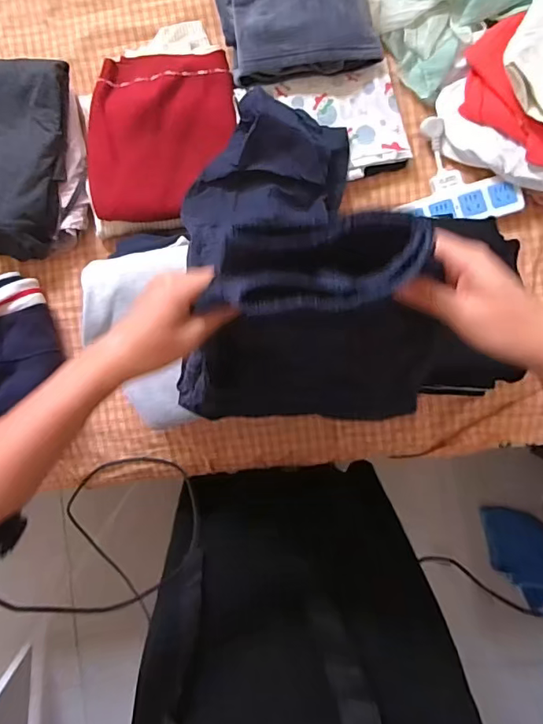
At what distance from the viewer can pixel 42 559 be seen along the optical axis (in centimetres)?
141.0

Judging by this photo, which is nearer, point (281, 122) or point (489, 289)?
point (489, 289)

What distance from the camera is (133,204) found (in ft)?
2.233

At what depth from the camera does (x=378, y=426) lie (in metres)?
0.827

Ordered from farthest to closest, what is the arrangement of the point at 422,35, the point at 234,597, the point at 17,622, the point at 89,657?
the point at 17,622 > the point at 89,657 > the point at 422,35 > the point at 234,597

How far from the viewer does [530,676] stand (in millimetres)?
1589

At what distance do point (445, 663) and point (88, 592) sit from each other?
1129 mm

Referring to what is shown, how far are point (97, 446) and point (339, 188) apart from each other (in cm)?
55.6

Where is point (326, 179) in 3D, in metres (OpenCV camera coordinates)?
(0.077, -0.271, 0.697)

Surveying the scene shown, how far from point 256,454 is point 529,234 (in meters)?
0.531

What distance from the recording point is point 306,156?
0.663m

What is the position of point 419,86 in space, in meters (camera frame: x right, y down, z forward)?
(0.223, -0.422, 0.718)

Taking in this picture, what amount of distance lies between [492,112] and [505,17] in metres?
0.137

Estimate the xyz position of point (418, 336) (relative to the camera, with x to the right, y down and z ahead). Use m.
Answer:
(0.107, -0.025, 0.394)

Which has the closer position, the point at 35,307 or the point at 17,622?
the point at 35,307

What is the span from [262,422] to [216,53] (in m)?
0.582

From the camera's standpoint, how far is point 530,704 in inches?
62.14

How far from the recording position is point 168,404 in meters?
0.630

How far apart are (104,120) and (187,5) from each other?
9.88 inches

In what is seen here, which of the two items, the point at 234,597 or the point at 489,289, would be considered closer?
the point at 489,289

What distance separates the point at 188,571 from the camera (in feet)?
2.260

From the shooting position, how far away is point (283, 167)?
0.662 m

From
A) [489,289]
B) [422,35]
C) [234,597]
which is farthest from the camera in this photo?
[422,35]
